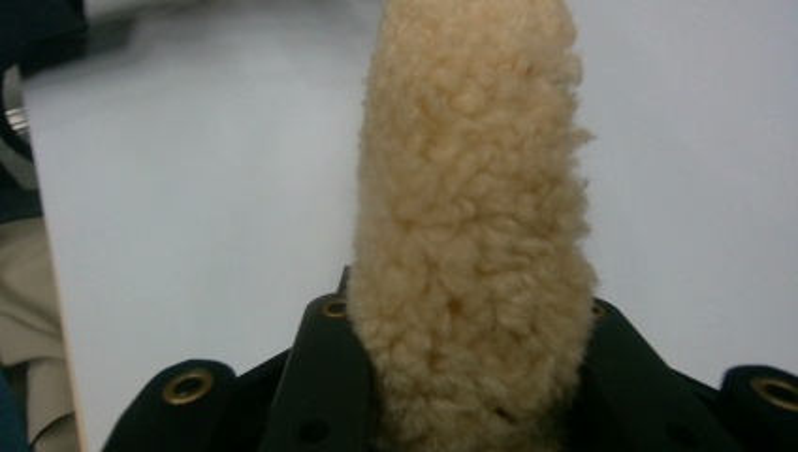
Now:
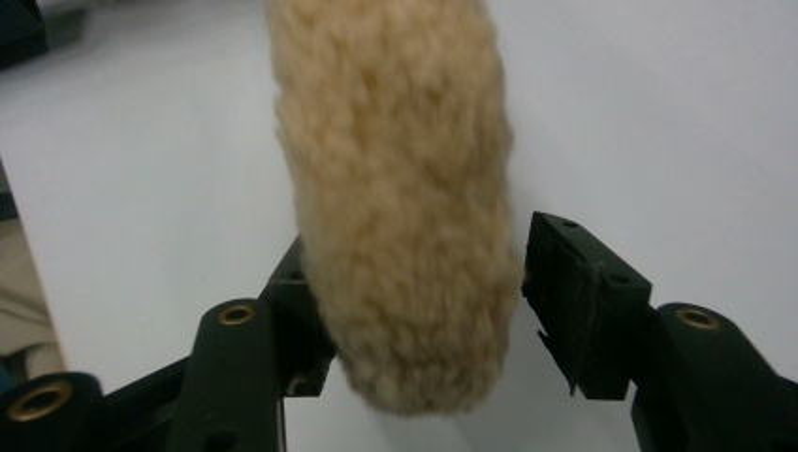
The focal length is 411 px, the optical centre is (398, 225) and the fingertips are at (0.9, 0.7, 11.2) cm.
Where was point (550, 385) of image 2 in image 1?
out of view
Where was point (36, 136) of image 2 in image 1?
[67, 141]
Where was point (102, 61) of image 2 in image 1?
[143, 73]
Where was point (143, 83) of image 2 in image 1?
[183, 99]
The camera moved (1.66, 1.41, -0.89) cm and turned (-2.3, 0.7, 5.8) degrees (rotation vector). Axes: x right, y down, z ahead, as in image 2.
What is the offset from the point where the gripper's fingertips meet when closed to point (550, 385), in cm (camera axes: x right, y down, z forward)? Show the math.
In image 1: out of view, so can't triangulate
Estimated depth: about 15.7 cm
Right of the camera = (x - centre x) * depth / focal length = (550 - 398) * 15.7 / 411 = 5.8 cm
Down from the camera = (y - centre y) * depth / focal length = (385 - 225) * 15.7 / 411 = 6.1 cm
From the fingertips = (right, down, depth) - fingertips = (5.8, 6.1, 15.7) - (0.9, 0.7, 11.2) = (4.9, 5.4, 4.5) cm
Would the fingertips close on that exact spot? no
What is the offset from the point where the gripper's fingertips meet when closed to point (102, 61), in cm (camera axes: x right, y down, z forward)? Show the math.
In image 1: (143, 73)
Lens distortion: small
Without the rotation = (143, 73) rotated by (2.3, -0.7, -5.8) degrees = (117, 80)
Disparity in y = 80 - 61 = 19 px
Pixels from centre = 80 - 225 = -145 px
Depth = (focal length * move down - pixels from centre * move ahead) / disparity = (411 * 1.41 - (-145) * (-0.89)) / 19 = (579.51 - 129.05) / 19 = 450.46 / 19 = 23.7 cm
Right of the camera: about -17.3 cm
Down from the camera: about -9.6 cm
From the fingertips = (right, down, depth) - fingertips = (-17.3, -9.6, 23.7) - (0.9, 0.7, 11.2) = (-18.2, -10.3, 12.5) cm
Would the fingertips close on that exact spot? no
